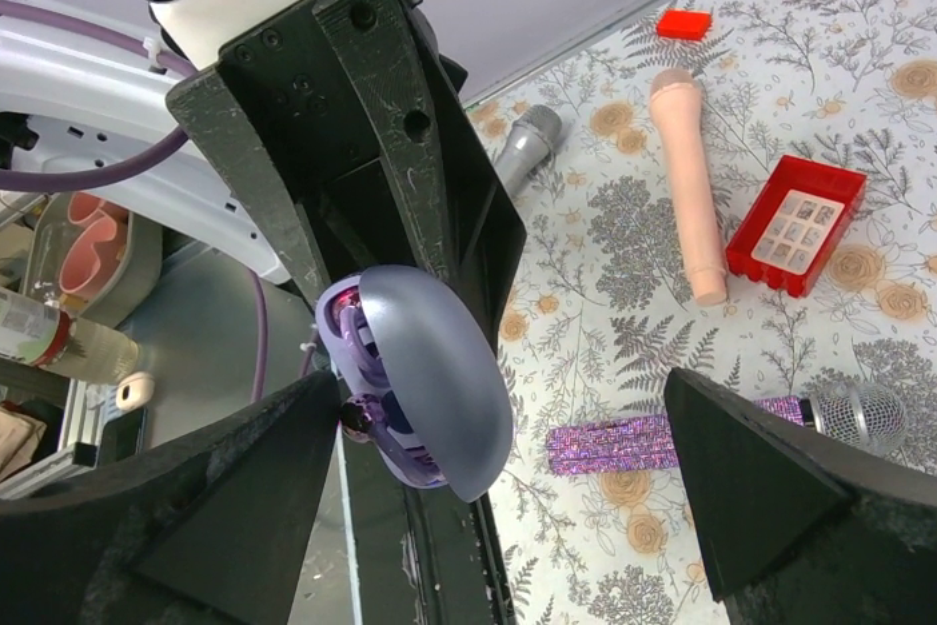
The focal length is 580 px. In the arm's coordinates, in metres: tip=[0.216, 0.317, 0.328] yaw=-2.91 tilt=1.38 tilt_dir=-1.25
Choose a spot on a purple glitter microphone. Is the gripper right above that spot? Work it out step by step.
Purple glitter microphone: pixel (856, 411)
Where the gripper would land: (502, 382)
Error right in the image ≈ 0.112 m
Error up in the image ≈ 0.058 m, ignoring height (the point only appears below the landing spot because of the viewpoint)
Image right, in the arm's axes = (cos(yaw), sin(yaw)) = (cos(-2.91), sin(-2.91)) = (-0.973, -0.230)
Image up, in the arm's axes = (-sin(yaw), cos(yaw)) = (0.230, -0.973)
Move = error right * image right + error up * image up = 0.112 * (-0.973, -0.230) + 0.058 * (0.230, -0.973) = (-0.096, -0.082) m
Target = tip + move = (0.216, 0.317) + (-0.096, -0.082) = (0.120, 0.235) m
Distance to move = sqrt((-0.096)^2 + (-0.082)^2) = 0.126 m
Lined up (within 0.02 m)? 0.126 >= 0.02, so no
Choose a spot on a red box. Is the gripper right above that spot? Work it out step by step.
Red box: pixel (793, 227)
Where the gripper would land: (502, 382)
Error right in the image ≈ 0.112 m
Error up in the image ≈ 0.226 m
Image right, in the arm's axes = (cos(yaw), sin(yaw)) = (cos(-2.91), sin(-2.91)) = (-0.973, -0.230)
Image up, in the arm's axes = (-sin(yaw), cos(yaw)) = (0.230, -0.973)
Move = error right * image right + error up * image up = 0.112 * (-0.973, -0.230) + 0.226 * (0.230, -0.973) = (-0.057, -0.246) m
Target = tip + move = (0.216, 0.317) + (-0.057, -0.246) = (0.159, 0.071) m
Distance to move = sqrt((-0.057)^2 + (-0.246)^2) = 0.253 m
Lined up (within 0.02 m)? 0.253 >= 0.02, so no
